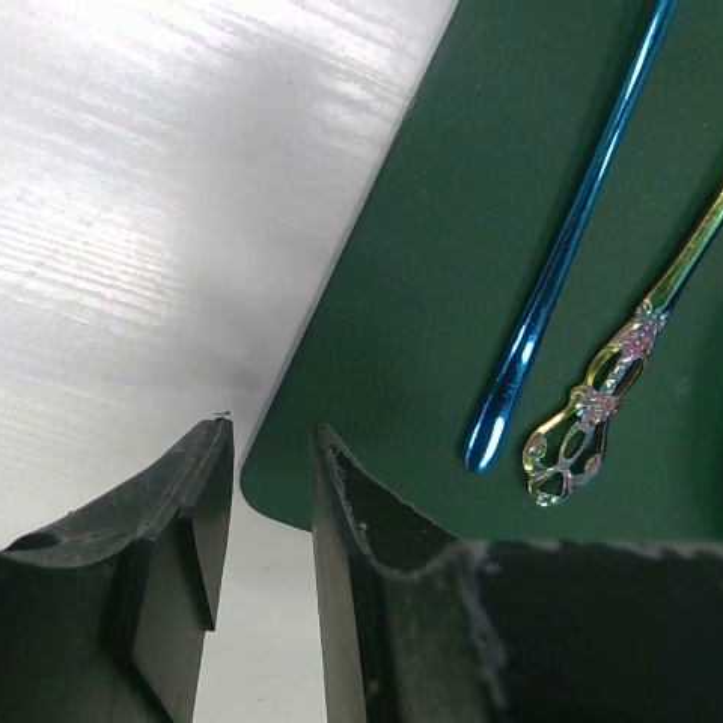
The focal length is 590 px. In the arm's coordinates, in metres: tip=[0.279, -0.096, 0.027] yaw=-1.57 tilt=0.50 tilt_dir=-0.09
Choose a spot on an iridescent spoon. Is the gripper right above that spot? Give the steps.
Iridescent spoon: at (618, 365)
Where the gripper would land: (269, 397)
Error right in the image: about 0.099 m
Error up in the image: about 0.009 m
Image right, in the arm's axes = (cos(yaw), sin(yaw)) = (cos(-1.57), sin(-1.57)) = (0.001, -1.000)
Image up, in the arm's axes = (-sin(yaw), cos(yaw)) = (1.000, 0.001)
Move = error right * image right + error up * image up = 0.099 * (0.001, -1.000) + 0.009 * (1.000, 0.001) = (0.009, -0.099) m
Goal = tip + move = (0.279, -0.096) + (0.009, -0.099) = (0.288, -0.195) m
Length of the move = sqrt(0.009^2 + (-0.099)^2) = 0.099 m
Lined up (within 0.02 m)? 0.099 >= 0.02, so no
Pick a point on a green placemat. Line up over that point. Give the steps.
Green placemat: at (464, 211)
Where the gripper would land: (269, 397)
Error right in the image: about 0.050 m
Error up in the image: about 0.051 m
Image right, in the arm's axes = (cos(yaw), sin(yaw)) = (cos(-1.57), sin(-1.57)) = (0.001, -1.000)
Image up, in the arm's axes = (-sin(yaw), cos(yaw)) = (1.000, 0.001)
Move = error right * image right + error up * image up = 0.050 * (0.001, -1.000) + 0.051 * (1.000, 0.001) = (0.051, -0.050) m
Goal = tip + move = (0.279, -0.096) + (0.051, -0.050) = (0.330, -0.146) m
Length of the move = sqrt(0.051^2 + (-0.050)^2) = 0.071 m
Lined up already (within 0.02 m)? 0.071 >= 0.02, so no
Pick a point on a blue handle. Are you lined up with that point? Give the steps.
Blue handle: at (490, 425)
Where the gripper would land: (269, 397)
Error right in the image: about 0.065 m
Error up in the image: about -0.010 m
Image right, in the arm's axes = (cos(yaw), sin(yaw)) = (cos(-1.57), sin(-1.57)) = (0.001, -1.000)
Image up, in the arm's axes = (-sin(yaw), cos(yaw)) = (1.000, 0.001)
Move = error right * image right + error up * image up = 0.065 * (0.001, -1.000) + (-0.010) * (1.000, 0.001) = (-0.010, -0.065) m
Goal = tip + move = (0.279, -0.096) + (-0.010, -0.065) = (0.269, -0.161) m
Length of the move = sqrt((-0.010)^2 + (-0.065)^2) = 0.066 m
Lined up (within 0.02 m)? 0.066 >= 0.02, so no
